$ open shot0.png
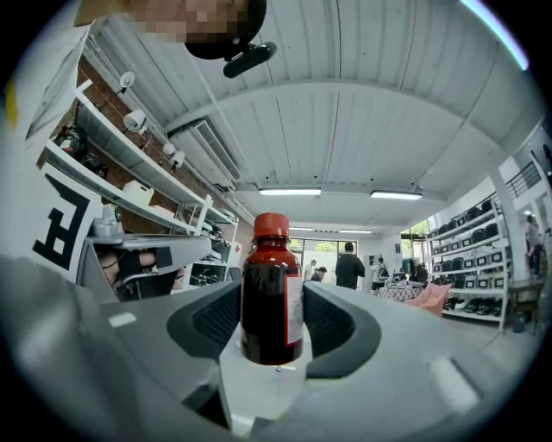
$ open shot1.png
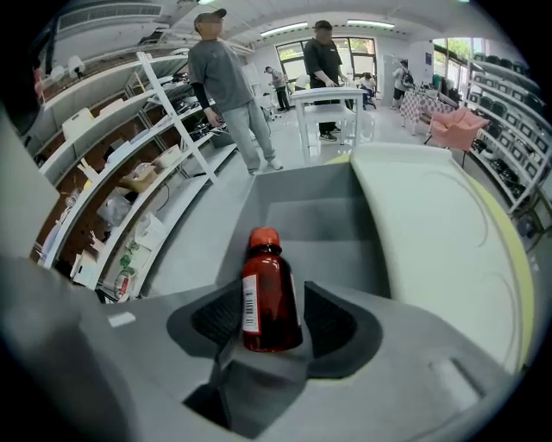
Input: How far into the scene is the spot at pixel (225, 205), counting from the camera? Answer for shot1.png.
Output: About 143 centimetres.
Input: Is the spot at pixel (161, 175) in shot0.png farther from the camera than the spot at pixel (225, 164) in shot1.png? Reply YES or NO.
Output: NO.
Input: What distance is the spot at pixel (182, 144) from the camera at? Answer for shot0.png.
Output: About 155 centimetres.
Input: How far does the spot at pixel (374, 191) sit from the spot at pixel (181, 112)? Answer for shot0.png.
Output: About 335 centimetres.
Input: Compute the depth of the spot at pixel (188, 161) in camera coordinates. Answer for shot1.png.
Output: About 188 centimetres.
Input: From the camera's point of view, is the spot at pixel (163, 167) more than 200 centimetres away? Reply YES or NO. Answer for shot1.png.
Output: NO.
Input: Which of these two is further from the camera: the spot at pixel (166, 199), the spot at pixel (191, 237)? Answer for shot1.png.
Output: The spot at pixel (166, 199).
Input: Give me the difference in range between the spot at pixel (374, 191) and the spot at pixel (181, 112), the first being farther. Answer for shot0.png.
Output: About 67 centimetres.
